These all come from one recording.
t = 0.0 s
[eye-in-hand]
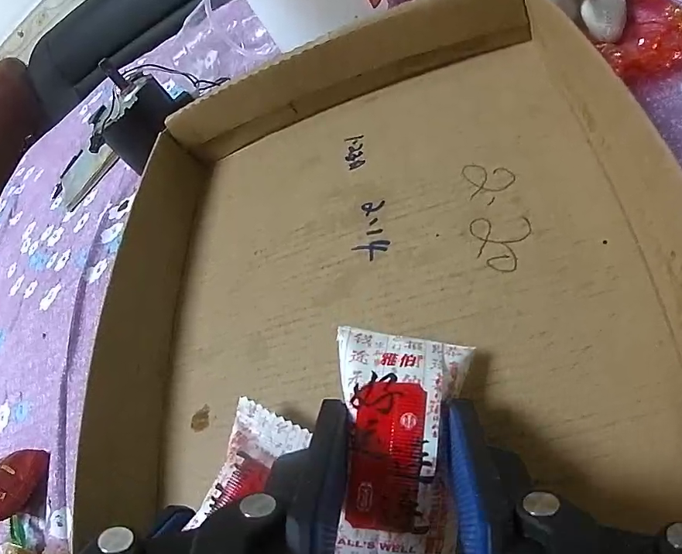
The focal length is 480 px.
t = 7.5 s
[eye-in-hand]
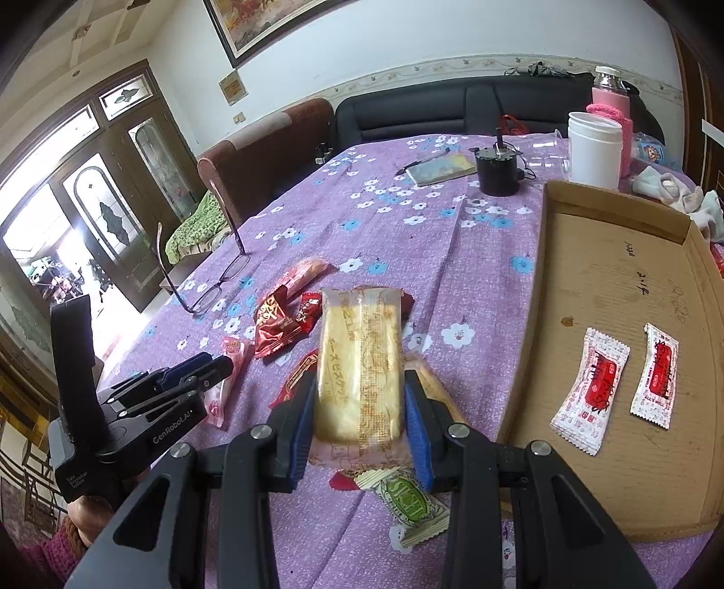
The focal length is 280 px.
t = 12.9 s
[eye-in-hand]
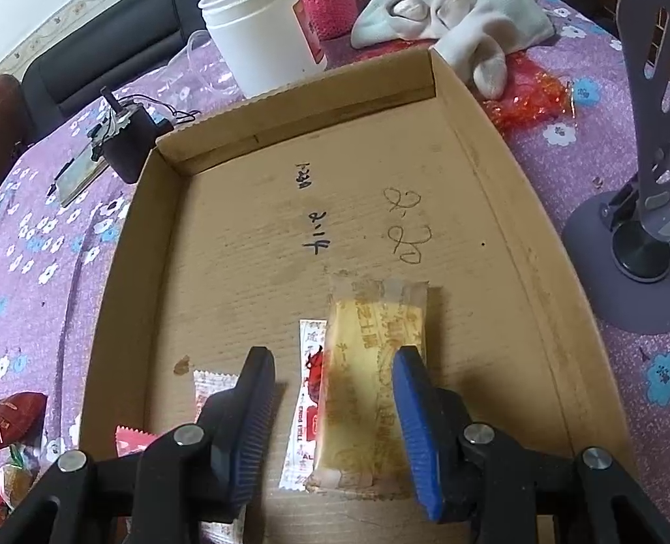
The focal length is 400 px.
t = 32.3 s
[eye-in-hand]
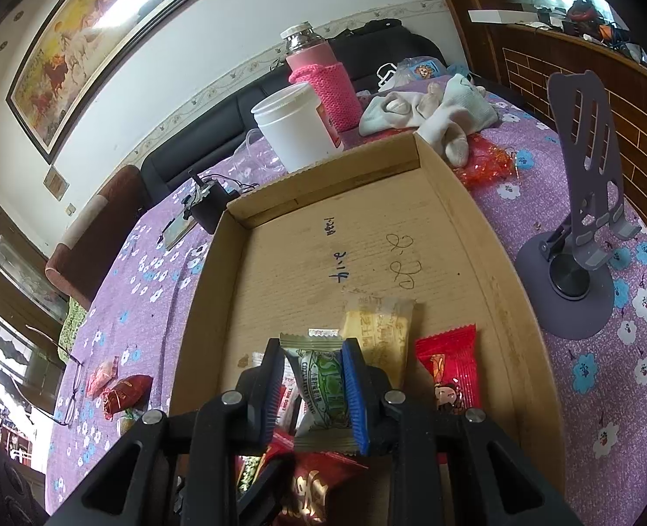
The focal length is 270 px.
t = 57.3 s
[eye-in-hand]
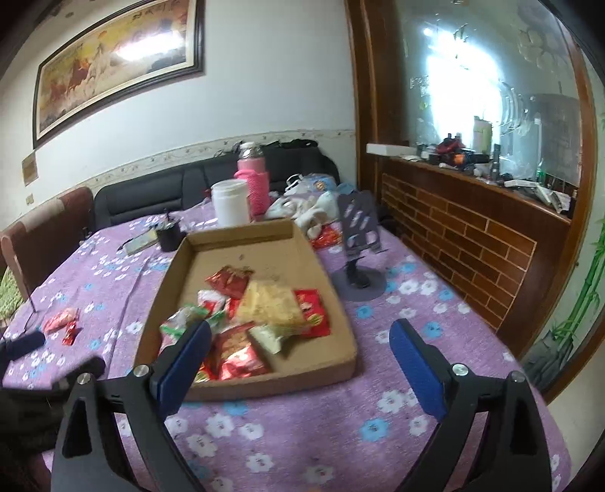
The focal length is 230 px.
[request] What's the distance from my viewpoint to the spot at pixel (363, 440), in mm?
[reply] ~134 mm
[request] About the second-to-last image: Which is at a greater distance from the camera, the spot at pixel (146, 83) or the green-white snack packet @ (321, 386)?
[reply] The spot at pixel (146, 83)
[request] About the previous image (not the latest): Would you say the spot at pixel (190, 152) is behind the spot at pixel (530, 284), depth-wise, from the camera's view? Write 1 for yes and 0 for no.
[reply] 1
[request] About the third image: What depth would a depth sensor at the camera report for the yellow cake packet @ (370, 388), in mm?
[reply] ~139 mm
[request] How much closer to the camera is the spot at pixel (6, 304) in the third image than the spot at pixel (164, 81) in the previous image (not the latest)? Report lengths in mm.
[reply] 853 mm
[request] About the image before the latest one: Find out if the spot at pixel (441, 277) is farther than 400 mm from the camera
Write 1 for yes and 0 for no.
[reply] 0
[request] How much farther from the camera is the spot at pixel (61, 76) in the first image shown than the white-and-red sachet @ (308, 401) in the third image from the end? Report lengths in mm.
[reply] 1177 mm
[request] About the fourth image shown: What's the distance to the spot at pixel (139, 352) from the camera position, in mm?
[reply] ~257 mm
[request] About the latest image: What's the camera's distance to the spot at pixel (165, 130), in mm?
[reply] ~1355 mm
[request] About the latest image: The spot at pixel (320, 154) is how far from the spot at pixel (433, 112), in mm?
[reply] ~848 mm
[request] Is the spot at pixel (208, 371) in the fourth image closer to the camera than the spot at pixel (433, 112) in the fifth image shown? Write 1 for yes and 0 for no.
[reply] 1
